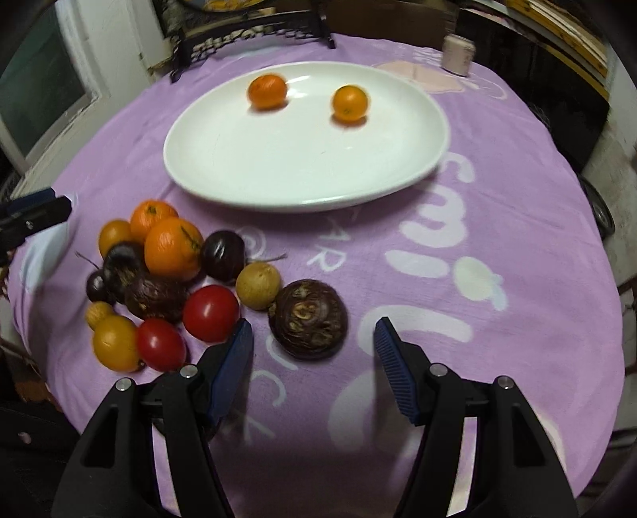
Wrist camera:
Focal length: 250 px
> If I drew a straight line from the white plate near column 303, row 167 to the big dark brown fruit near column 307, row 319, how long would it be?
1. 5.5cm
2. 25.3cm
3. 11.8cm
3
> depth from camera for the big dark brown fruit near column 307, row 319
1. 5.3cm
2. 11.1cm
2
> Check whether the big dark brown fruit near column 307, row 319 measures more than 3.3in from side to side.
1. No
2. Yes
1
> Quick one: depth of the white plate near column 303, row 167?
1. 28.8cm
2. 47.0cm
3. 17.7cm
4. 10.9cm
3
